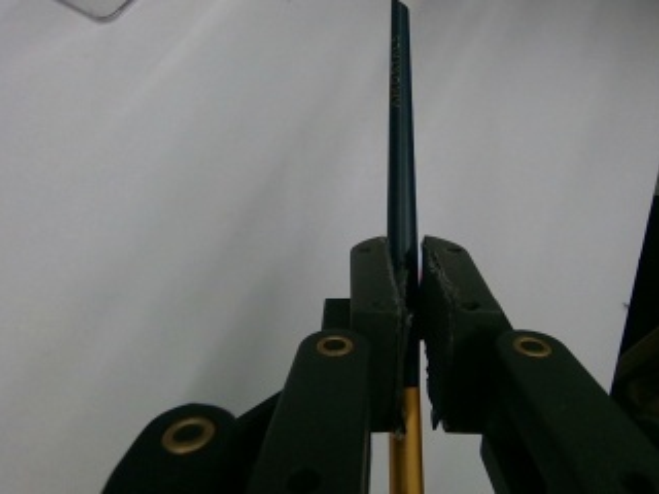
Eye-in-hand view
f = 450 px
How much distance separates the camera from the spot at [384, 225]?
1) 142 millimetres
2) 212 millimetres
2

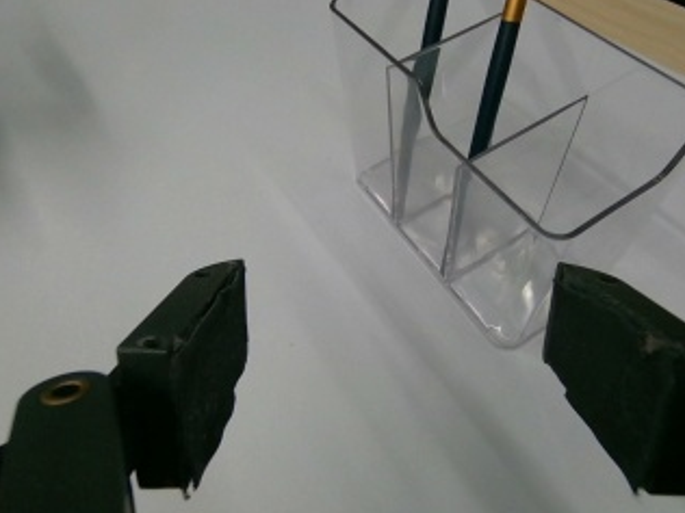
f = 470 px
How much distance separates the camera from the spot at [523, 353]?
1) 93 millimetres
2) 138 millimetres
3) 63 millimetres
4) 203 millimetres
4

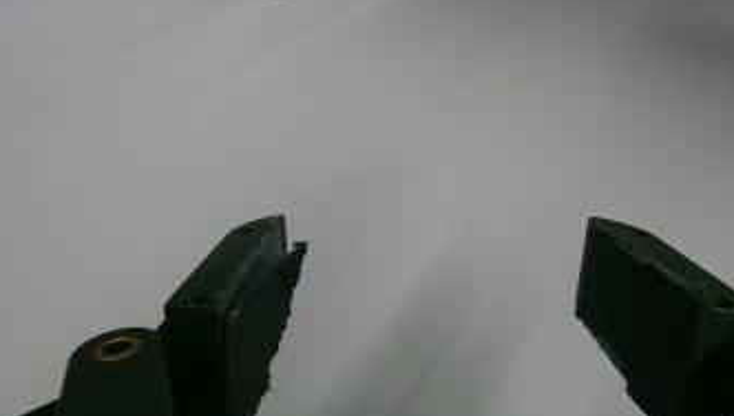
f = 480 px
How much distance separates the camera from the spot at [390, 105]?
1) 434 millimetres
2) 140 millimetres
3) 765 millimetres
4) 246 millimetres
4

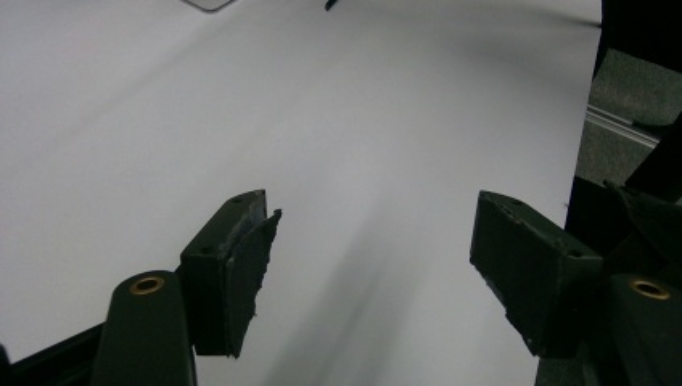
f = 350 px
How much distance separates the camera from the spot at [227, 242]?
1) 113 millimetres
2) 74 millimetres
2

